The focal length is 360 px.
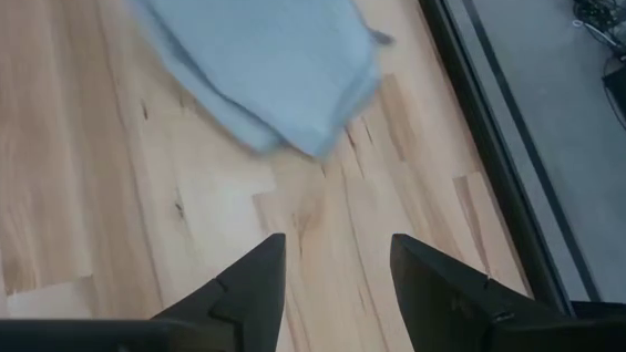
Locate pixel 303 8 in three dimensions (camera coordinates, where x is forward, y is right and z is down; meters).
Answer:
(0.340, -0.009, -0.158)

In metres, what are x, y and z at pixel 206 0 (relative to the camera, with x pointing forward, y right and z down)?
(0.306, -0.091, -0.149)

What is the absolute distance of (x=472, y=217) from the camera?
34.8 cm

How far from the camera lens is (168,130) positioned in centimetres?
26.1

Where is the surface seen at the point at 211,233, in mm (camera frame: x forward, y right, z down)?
(250, -72, 40)

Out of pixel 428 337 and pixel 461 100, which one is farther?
pixel 461 100

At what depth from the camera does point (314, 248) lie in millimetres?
276

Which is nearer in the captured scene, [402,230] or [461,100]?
[402,230]

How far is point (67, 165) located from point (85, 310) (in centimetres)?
9.3

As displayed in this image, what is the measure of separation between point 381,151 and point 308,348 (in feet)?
0.580

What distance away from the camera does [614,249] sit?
1.795m

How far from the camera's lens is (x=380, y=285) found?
28.9 cm

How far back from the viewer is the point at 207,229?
250 millimetres

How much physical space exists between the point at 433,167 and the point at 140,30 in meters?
0.280

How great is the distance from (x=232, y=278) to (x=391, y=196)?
0.260 m

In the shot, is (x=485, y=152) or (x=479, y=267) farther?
(x=485, y=152)

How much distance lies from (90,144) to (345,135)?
196mm

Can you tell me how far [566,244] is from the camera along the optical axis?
5.516 ft

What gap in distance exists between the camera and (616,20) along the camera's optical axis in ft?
7.977

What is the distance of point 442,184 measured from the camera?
0.346 metres

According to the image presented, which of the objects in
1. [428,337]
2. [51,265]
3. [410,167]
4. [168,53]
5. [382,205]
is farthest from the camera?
[410,167]

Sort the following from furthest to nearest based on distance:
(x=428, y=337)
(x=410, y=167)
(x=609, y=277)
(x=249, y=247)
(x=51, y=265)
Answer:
1. (x=609, y=277)
2. (x=410, y=167)
3. (x=249, y=247)
4. (x=51, y=265)
5. (x=428, y=337)
